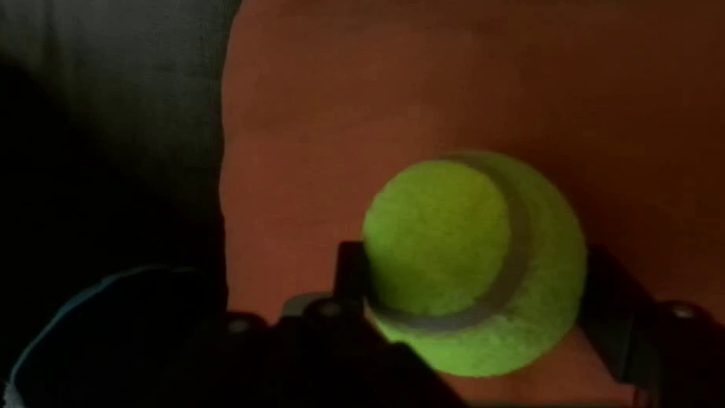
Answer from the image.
Along the viewing direction, how far away is point (483, 360)?

14.7 centimeters

Depth to point (94, 3), please.

54.6 centimeters

What is the true 3D distance from point (588, 265) to point (46, 22)?

61.6 centimeters

